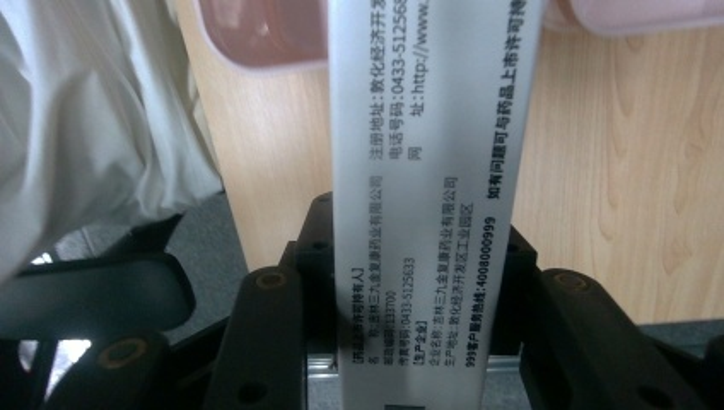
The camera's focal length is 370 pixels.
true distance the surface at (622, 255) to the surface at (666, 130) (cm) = 12
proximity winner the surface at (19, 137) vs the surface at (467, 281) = surface at (467, 281)
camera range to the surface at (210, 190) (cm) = 40
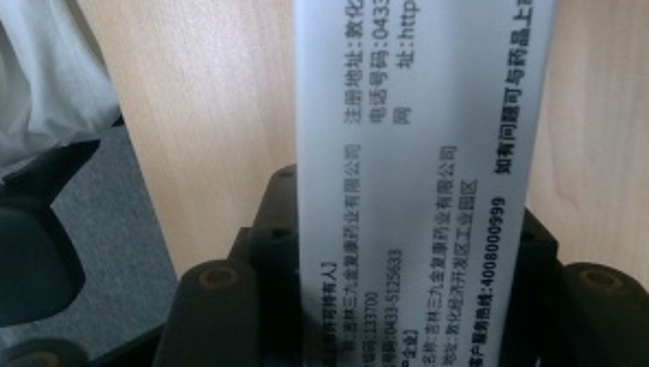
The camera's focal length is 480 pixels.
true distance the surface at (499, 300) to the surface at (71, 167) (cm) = 50
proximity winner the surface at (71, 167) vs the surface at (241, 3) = surface at (241, 3)
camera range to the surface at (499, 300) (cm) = 7
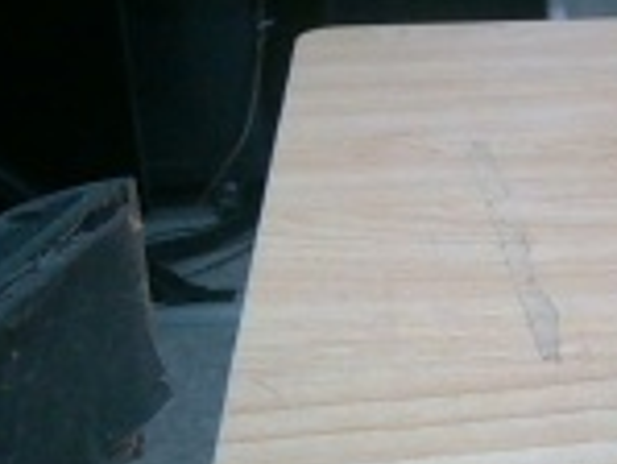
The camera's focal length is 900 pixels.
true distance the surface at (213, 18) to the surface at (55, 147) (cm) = 27
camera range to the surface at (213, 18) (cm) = 116
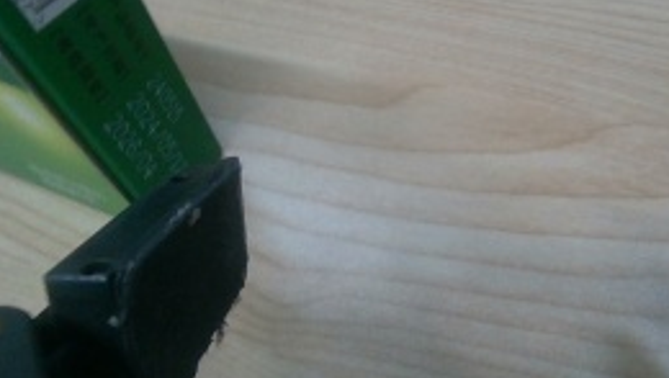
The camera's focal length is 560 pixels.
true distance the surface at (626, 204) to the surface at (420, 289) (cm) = 5
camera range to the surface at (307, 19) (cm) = 19
